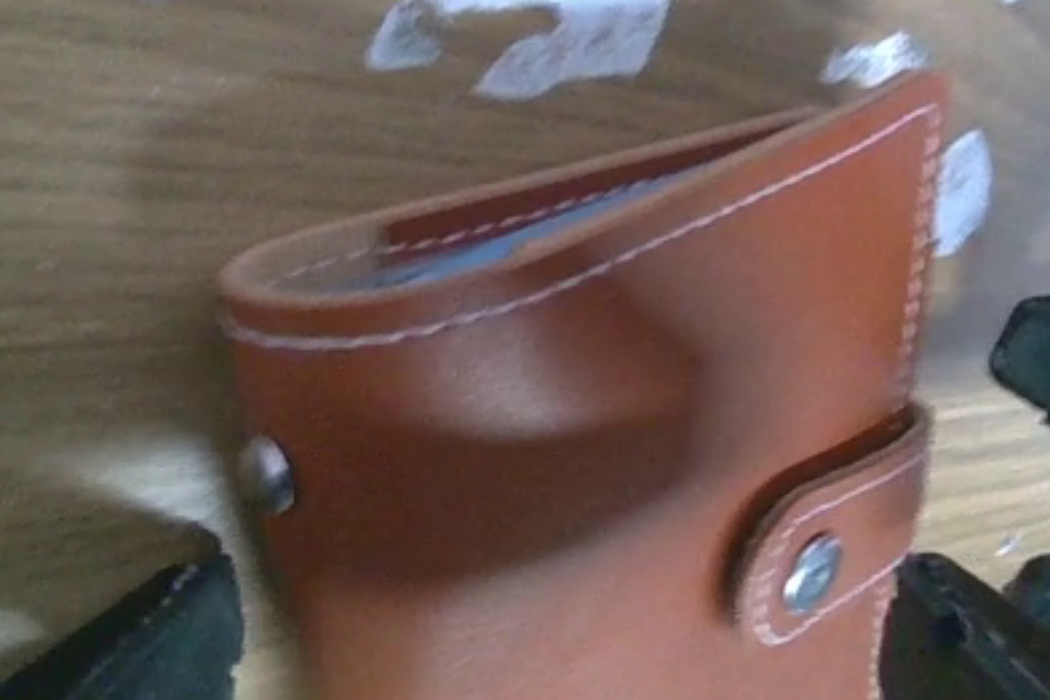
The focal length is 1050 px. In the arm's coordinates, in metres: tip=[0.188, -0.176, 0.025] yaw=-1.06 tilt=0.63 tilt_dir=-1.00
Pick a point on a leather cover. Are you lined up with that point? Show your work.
Leather cover: pixel (570, 404)
Spot straight below the gripper: (549, 619)
Offset right in the image ≈ 0.002 m
Offset up in the image ≈ 0.022 m
Image right, in the arm's axes = (cos(yaw), sin(yaw)) = (cos(-1.06), sin(-1.06)) = (0.489, -0.872)
Image up, in the arm's axes = (-sin(yaw), cos(yaw)) = (0.872, 0.489)
Move = offset right × image right + offset up × image up = 0.002 × (0.489, -0.872) + 0.022 × (0.872, 0.489) = (0.020, 0.009) m
New position = tip + move = (0.188, -0.176) + (0.020, 0.009) = (0.208, -0.167) m
Length of the move = √(0.020² + 0.009²) = 0.022 m
Lined up (within 0.02 m)? 0.022 ≥ 0.02, so no
